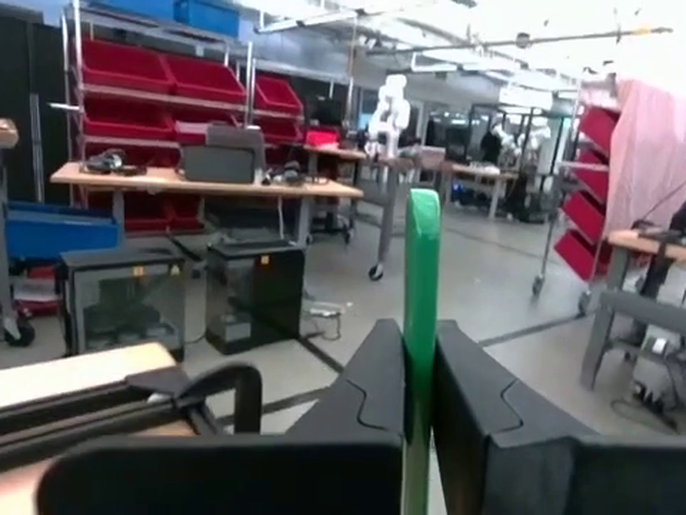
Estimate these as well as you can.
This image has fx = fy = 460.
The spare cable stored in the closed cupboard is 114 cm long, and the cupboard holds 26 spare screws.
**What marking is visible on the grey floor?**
The grey floor is marked with dark straight lines.

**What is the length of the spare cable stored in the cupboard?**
The spare cable is 114 cm long.

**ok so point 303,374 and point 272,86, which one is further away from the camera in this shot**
Point 272,86

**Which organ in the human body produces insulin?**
The pancreas produces insulin.

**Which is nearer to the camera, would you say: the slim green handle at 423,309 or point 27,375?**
The slim green handle at 423,309

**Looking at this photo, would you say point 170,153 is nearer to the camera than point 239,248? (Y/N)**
N

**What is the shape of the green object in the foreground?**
The green object is long and narrow with a rounded top end.

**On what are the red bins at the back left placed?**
The red bins are placed on the shelves of a metal rack.

